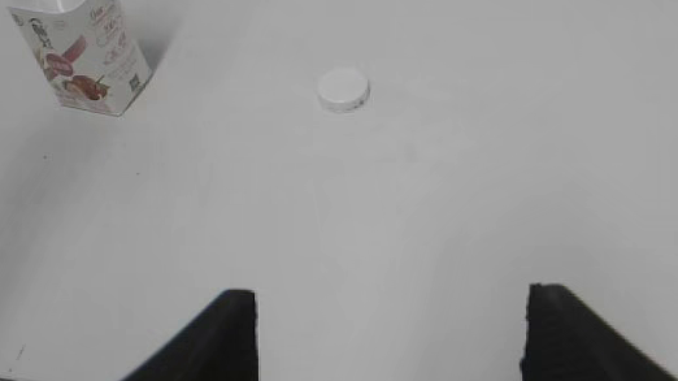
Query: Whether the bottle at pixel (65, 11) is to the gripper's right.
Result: no
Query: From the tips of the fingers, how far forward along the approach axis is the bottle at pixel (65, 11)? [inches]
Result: Roughly 13 inches.
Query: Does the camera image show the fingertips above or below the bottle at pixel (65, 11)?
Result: Below.
